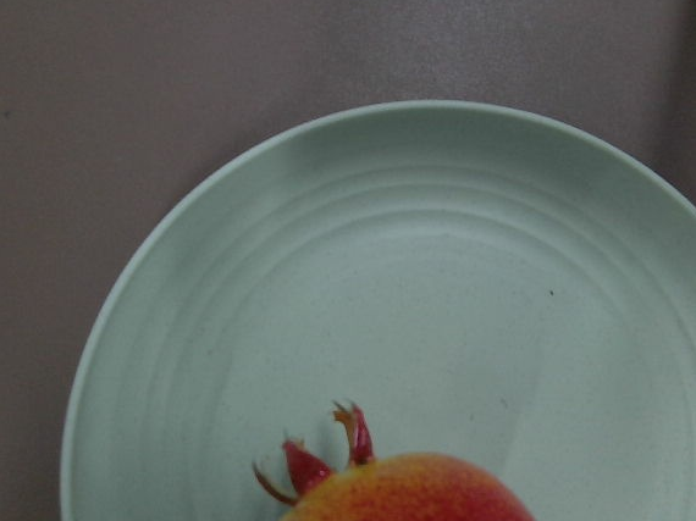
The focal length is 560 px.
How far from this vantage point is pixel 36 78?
0.205 metres

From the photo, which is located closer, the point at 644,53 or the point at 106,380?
the point at 106,380

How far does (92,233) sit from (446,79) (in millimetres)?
141

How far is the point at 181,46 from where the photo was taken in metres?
0.207

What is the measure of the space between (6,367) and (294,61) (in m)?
0.151

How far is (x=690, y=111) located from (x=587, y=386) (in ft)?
0.362

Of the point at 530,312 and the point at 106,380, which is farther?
the point at 530,312

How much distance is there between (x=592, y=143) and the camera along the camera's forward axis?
0.178 m

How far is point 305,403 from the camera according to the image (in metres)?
0.196

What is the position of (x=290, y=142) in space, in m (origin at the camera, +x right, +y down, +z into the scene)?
(-0.018, -0.038, 0.177)

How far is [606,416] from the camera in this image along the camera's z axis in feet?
0.643

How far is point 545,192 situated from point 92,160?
0.529 feet

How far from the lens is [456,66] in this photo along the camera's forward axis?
0.209m

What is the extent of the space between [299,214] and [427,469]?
92 mm

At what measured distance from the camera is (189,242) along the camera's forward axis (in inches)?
7.10

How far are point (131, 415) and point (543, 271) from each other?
0.146 meters

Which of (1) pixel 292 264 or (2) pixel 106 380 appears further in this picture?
(1) pixel 292 264

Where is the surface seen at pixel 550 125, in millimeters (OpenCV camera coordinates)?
(64, -43, 178)

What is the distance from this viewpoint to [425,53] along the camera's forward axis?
0.684 feet

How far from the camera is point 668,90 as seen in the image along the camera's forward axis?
210 millimetres

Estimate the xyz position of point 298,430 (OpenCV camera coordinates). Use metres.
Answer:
(-0.017, 0.058, 0.195)
